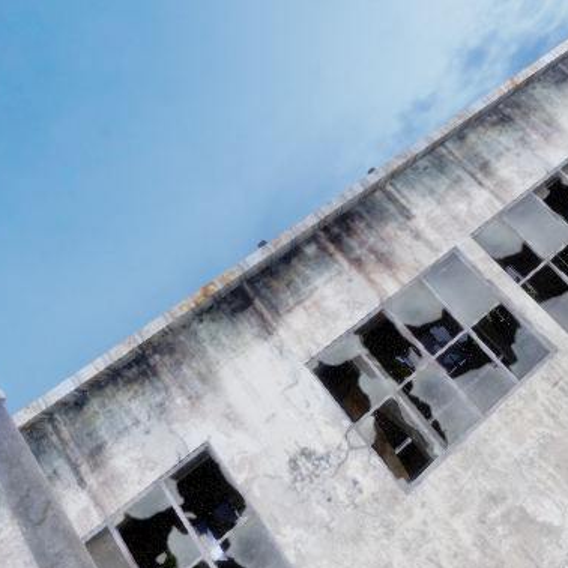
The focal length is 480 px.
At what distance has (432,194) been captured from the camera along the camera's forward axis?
31.2 ft

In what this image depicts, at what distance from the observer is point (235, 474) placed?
7.84 m

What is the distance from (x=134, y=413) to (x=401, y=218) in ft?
19.7

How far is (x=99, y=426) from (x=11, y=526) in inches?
70.2

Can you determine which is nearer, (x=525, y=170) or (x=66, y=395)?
(x=66, y=395)

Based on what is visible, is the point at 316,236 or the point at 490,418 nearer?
the point at 490,418

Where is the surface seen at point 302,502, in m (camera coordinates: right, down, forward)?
(0.32, 3.39, 7.65)

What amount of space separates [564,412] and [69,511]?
810cm

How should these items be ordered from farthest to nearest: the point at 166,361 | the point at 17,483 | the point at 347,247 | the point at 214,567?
the point at 347,247 → the point at 166,361 → the point at 214,567 → the point at 17,483

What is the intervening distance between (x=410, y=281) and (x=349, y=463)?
11.3 ft

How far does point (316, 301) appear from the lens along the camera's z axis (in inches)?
346

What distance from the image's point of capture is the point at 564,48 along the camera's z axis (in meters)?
10.3

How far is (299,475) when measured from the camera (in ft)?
25.5

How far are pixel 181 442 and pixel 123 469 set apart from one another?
0.94m

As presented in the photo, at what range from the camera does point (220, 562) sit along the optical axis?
30.1 metres

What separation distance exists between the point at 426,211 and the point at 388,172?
3.59 ft

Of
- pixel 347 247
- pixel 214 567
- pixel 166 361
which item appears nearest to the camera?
pixel 214 567

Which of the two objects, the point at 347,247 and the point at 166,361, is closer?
the point at 166,361

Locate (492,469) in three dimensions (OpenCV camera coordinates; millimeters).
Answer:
(3386, 2988, 7682)

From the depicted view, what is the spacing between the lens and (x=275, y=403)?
820 cm

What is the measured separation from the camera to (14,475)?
3655 millimetres

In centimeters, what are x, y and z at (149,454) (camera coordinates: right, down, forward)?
(-211, 270, 800)

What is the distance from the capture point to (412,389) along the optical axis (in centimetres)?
3147
